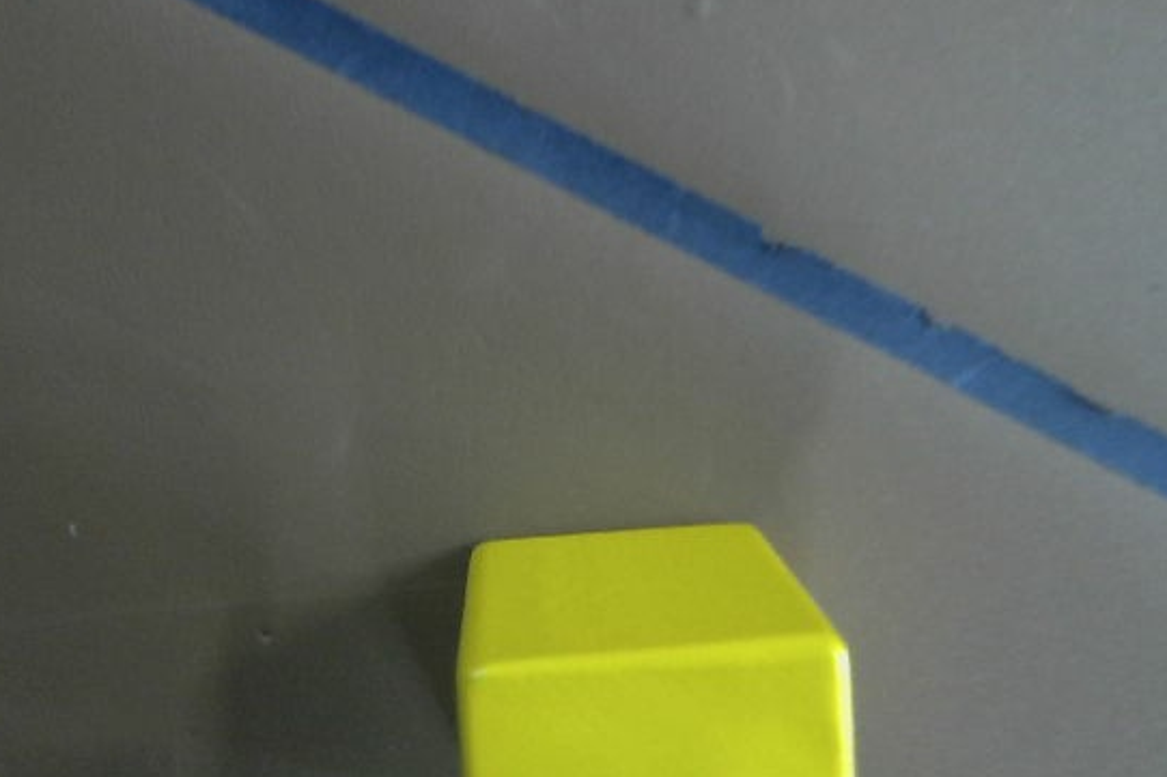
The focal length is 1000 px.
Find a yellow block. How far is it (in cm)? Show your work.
Location: (657, 661)
Opposite edges: (459, 662), (847, 662)
Apparent size = 847 - 459 = 388 px
Actual size ≈ 4.9 cm
Depth = focal length × actual size / apparent size = 1000 × 4.9 / 388 = 12.6 cm
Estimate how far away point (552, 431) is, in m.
0.173
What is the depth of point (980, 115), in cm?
17.0
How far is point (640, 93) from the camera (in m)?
0.169
